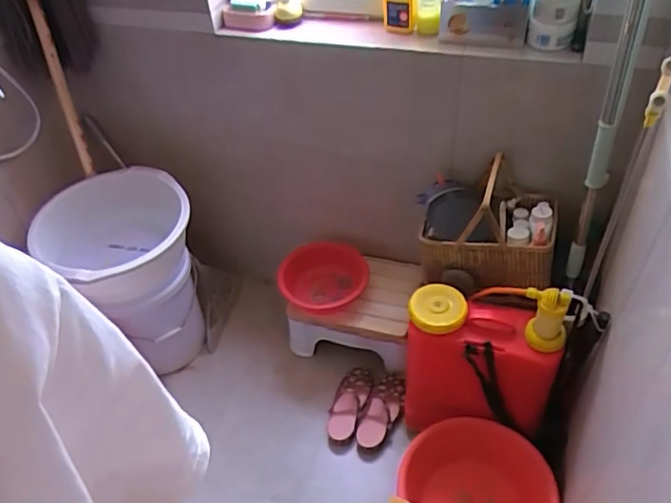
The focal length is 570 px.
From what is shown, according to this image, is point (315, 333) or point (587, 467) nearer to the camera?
point (587, 467)

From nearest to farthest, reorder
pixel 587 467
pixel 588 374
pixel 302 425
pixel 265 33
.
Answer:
1. pixel 587 467
2. pixel 588 374
3. pixel 265 33
4. pixel 302 425

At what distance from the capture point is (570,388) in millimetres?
1315

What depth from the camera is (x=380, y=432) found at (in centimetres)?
152.3

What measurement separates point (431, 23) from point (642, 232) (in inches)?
26.90

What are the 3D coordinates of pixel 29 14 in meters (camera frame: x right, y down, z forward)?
(-0.750, -0.581, 1.402)

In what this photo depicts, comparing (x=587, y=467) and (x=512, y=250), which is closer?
(x=587, y=467)

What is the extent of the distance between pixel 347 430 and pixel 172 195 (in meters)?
0.790

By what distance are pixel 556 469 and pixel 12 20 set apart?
1.733m

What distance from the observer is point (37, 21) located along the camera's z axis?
1.395 m

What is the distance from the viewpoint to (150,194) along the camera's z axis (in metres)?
1.565

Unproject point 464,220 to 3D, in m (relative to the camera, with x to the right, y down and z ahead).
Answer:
(0.304, -0.072, 1.352)

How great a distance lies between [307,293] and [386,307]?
23.0 cm

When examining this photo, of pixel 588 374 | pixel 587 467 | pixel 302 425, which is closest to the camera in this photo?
pixel 587 467

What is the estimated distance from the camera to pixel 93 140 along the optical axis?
176.1 cm

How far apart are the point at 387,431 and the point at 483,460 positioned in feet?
0.846

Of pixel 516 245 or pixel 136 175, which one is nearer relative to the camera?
pixel 516 245

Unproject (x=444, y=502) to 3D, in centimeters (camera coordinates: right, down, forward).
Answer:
(27.0, 62.3, 142.0)

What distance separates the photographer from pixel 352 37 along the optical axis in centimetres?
132.5

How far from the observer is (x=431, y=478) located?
4.731 ft

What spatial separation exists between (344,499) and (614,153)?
101.0 cm

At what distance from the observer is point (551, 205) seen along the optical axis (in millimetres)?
1285

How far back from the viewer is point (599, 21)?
1227mm
